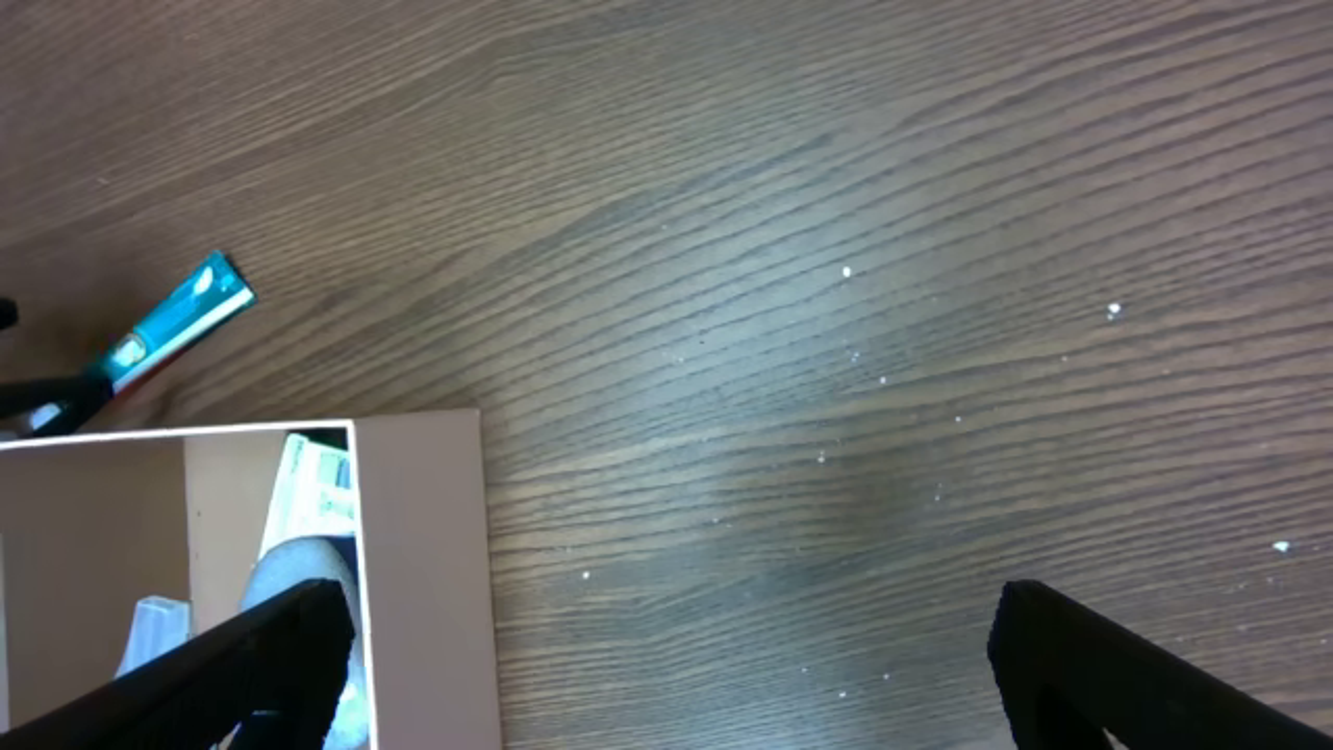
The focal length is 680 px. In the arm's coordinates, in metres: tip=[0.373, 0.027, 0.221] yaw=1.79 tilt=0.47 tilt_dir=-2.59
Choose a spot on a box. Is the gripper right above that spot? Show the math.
Box: pixel (132, 507)
Going straight down, the gripper lands at: (742, 455)
Error right in the picture ~ -0.322 m
Error up in the picture ~ -0.033 m
Picture right, in the arm's axes = (cos(yaw), sin(yaw)) = (cos(1.79), sin(1.79)) = (-0.217, 0.976)
Picture up, in the arm's axes = (-sin(yaw), cos(yaw)) = (-0.976, -0.217)
Move = error right * picture right + error up * picture up = -0.322 * (-0.217, 0.976) + (-0.033) * (-0.976, -0.217) = (0.102, -0.307) m
Target = tip + move = (0.373, 0.027) + (0.102, -0.307) = (0.475, -0.280) m
Distance to move = sqrt(0.102**2 + (-0.307)**2) = 0.324 m
Lined up (within 0.02 m)? 0.324 >= 0.02, so no
